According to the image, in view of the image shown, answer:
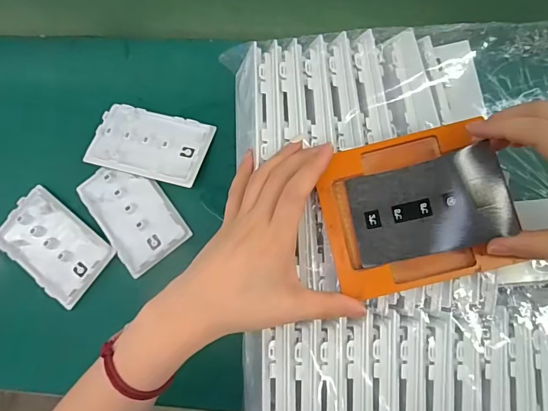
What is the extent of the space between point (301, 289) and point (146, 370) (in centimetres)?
10.6

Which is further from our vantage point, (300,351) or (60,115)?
(60,115)

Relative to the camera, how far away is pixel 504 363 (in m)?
0.256

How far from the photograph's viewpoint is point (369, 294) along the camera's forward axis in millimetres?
273

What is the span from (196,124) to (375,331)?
0.244 m

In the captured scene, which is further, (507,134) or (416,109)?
(416,109)

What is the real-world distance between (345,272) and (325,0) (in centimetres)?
27.4

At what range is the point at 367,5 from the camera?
372 millimetres

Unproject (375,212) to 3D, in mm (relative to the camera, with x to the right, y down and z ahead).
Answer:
(75, 5, 283)

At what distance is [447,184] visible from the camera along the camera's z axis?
26.7 centimetres

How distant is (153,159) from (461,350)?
0.298 m

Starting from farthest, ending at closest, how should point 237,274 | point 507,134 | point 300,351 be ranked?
point 300,351, point 237,274, point 507,134

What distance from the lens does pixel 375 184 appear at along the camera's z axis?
0.939 feet

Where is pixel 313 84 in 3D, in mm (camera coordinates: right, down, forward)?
(32, -97, 312)

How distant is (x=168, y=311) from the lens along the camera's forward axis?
268 millimetres

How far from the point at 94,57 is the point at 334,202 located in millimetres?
278

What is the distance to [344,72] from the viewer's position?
309 millimetres

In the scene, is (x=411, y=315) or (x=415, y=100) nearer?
(x=411, y=315)

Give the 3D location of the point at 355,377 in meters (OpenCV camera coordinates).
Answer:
(0.058, 0.121, 0.277)

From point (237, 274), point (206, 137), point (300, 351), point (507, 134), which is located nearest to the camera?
point (507, 134)

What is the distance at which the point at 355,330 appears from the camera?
0.283 metres

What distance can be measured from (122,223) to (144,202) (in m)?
0.027

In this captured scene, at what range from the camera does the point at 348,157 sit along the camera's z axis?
0.948ft
